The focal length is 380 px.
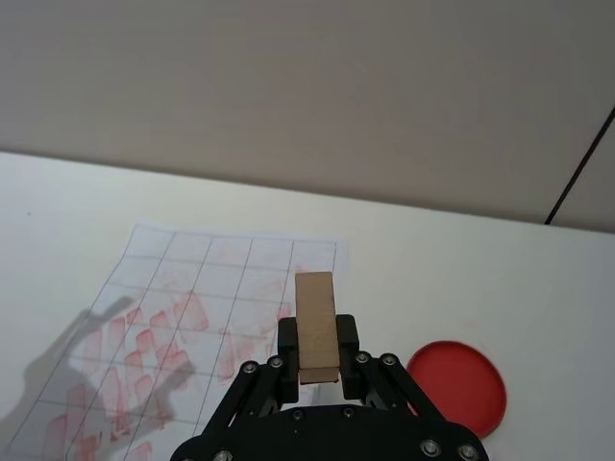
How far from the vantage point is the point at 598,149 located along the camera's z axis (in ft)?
0.93

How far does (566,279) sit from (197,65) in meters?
0.36

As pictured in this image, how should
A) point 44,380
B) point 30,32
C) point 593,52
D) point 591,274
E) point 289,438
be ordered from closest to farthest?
point 289,438 < point 593,52 < point 44,380 < point 591,274 < point 30,32

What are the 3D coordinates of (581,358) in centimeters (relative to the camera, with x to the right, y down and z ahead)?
(20.3, 9.4, 27.6)

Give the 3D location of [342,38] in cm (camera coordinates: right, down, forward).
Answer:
(2.6, -14.0, 27.4)

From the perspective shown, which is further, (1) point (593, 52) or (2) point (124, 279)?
(2) point (124, 279)

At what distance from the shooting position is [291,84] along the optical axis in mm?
313

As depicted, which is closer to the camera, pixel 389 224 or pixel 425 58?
pixel 425 58

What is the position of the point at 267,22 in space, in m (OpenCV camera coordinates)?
(-0.029, -0.155, 0.280)

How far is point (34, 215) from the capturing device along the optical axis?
389 millimetres

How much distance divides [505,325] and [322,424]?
0.24m

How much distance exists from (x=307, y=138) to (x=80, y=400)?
279 mm

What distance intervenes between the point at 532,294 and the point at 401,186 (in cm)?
14.5

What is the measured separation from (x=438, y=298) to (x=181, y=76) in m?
0.29

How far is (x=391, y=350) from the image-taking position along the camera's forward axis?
0.29 meters

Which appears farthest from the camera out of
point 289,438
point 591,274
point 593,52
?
point 591,274

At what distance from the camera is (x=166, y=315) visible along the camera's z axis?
12.56 inches

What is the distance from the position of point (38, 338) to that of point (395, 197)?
0.34 m

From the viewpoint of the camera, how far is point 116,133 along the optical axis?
0.41 m

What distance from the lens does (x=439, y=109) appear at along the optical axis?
29.5cm

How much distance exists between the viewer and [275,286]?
332 mm

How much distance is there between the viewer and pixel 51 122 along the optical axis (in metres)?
0.42

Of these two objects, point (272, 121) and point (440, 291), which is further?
point (272, 121)
